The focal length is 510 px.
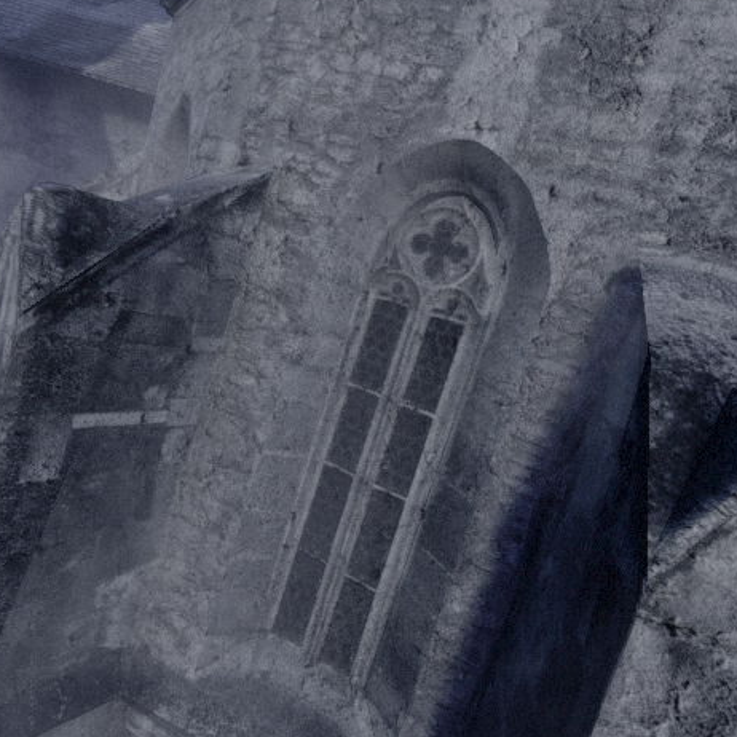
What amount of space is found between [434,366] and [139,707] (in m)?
3.02

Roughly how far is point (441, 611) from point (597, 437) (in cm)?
141

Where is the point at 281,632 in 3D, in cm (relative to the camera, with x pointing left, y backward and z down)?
(64, -382, 186)

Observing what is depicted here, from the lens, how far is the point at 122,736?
3.63 meters

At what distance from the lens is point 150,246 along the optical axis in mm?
2681

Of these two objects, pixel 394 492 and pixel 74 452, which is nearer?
pixel 74 452

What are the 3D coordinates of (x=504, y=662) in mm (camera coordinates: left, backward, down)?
(-738, -3041, 1597)

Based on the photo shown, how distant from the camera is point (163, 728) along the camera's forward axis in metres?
3.54

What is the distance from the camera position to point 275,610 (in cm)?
380

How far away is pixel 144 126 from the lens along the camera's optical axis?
310 inches

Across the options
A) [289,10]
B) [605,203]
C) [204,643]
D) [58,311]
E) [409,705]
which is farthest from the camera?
[204,643]

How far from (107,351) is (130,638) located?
7.12 feet

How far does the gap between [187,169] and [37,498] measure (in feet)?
7.96

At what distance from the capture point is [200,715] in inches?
140

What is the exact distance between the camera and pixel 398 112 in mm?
2944

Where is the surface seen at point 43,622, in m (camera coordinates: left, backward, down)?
(1.94, -3.08, 1.50)

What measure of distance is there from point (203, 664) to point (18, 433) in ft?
7.02

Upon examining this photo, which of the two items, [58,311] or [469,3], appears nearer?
[58,311]

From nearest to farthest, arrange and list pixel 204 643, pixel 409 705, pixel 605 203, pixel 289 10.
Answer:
pixel 605 203, pixel 289 10, pixel 409 705, pixel 204 643

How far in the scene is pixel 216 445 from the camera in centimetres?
345

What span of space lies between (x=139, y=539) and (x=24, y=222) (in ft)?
6.95

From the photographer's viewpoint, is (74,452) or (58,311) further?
(74,452)

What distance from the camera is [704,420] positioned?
2.06 meters
